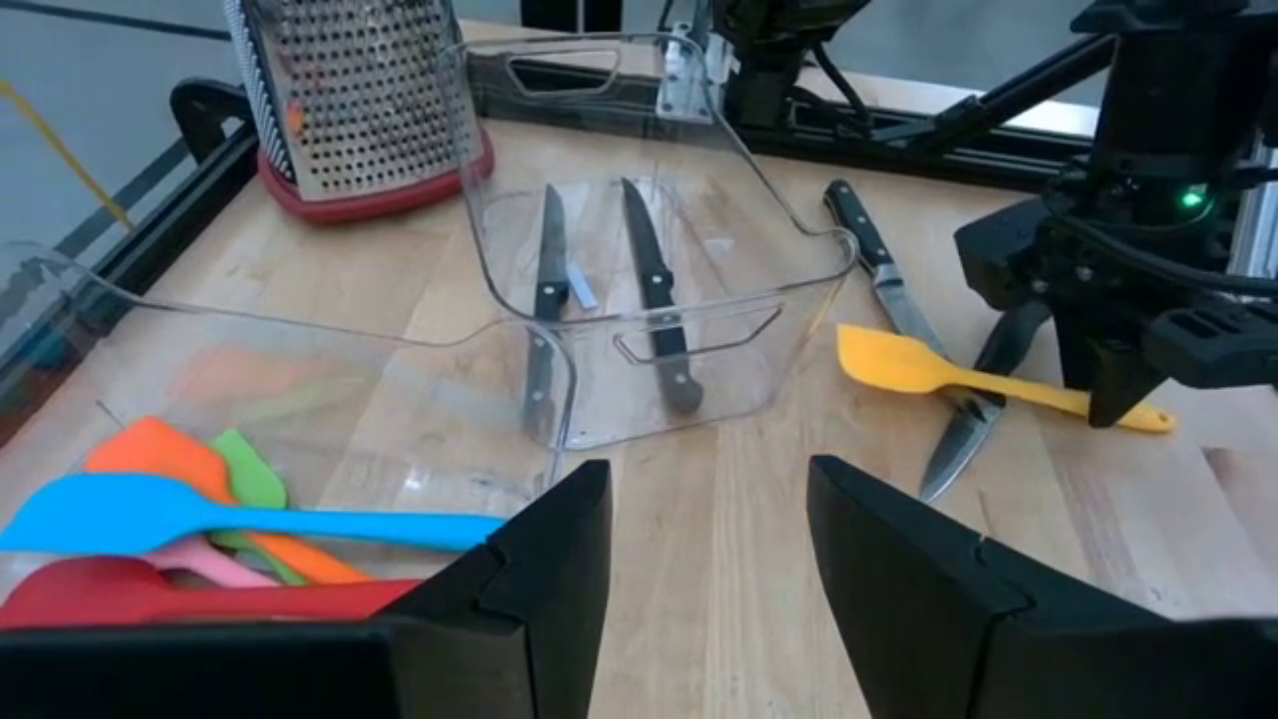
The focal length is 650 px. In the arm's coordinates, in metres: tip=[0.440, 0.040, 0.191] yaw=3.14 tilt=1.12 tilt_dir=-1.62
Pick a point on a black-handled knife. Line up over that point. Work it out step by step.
Black-handled knife: at (975, 406)
Spot straight below the gripper: below the image
Offset right in the image ≈ 0.195 m
Offset up in the image ≈ 0.177 m
Image right, in the arm's axes = (cos(yaw), sin(yaw)) = (cos(3.14), sin(3.14)) = (-1.000, 0.002)
Image up, in the arm's axes = (-sin(yaw), cos(yaw)) = (-0.002, -1.000)
Move = offset right * image right + offset up * image up = 0.195 * (-1.000, 0.002) + 0.177 * (-0.002, -1.000) = (-0.195, -0.177) m
Goal = tip + move = (0.440, 0.040) + (-0.195, -0.177) = (0.245, -0.137) m
Distance to move = sqrt((-0.195)^2 + (-0.177)^2) = 0.263 m
Lined up before the move (within 0.02 m)? 0.263 >= 0.02, so no
